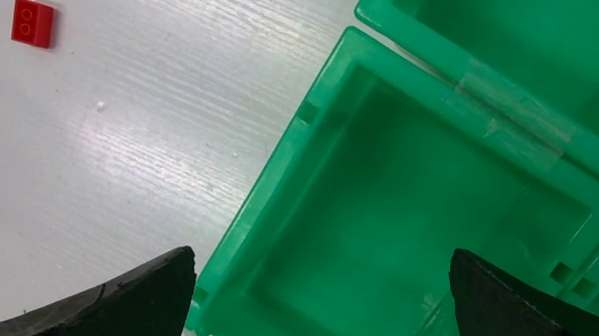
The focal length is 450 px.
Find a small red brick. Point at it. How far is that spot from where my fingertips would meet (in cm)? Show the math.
Where the fingertips would meet: pixel (320, 258), depth ~ 14.9 cm
Small red brick: pixel (32, 23), depth ~ 25.1 cm
Forward = object depth - fingertip depth = 25.1 - 14.9 = 10.2 cm
Right of the fingertips ~ -16.8 cm
Down from the fingertips ~ -12.1 cm
Total distance = sqrt(forward**2 + right**2 + down**2) = sqrt(10.2**2 + (-16.8)**2 + (-12.1)**2) = 23.1 cm
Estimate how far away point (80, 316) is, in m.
0.09
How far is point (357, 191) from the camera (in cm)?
24.7
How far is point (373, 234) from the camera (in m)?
0.25
